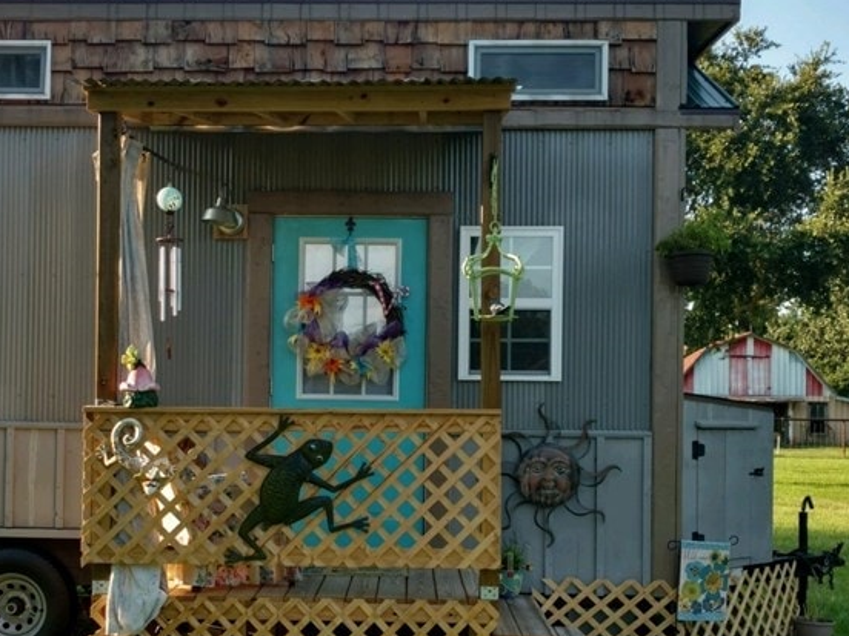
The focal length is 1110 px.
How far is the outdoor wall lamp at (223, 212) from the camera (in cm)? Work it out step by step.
Endpoints: (212, 203), (242, 237)
Real size ≈ 28.1 cm
Size in pixels = √((242 - 212)² + (237 - 203)²) = 45 px
Distance from the camera = focal length × real size / size in pixels = 1110 × 28.1 / 45 = 693.1 cm
